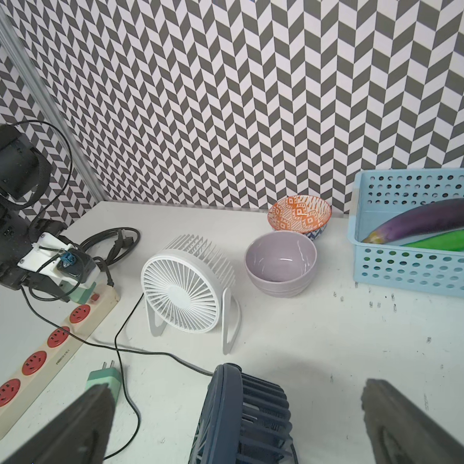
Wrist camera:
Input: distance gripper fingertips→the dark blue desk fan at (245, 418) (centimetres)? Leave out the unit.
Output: 12.9
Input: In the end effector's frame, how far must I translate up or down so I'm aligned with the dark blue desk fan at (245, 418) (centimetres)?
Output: down: 11.3
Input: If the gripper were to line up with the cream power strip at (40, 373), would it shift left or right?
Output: left
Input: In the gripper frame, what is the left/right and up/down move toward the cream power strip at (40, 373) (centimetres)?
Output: left: 27.5, down: 25.4
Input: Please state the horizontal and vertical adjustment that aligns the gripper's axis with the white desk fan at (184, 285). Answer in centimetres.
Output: left: 4.8, down: 11.3
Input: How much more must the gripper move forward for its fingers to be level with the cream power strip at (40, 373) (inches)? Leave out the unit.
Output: 8.0
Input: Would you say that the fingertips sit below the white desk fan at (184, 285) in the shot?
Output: yes
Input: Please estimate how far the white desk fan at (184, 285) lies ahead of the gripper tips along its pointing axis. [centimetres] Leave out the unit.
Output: 21.9
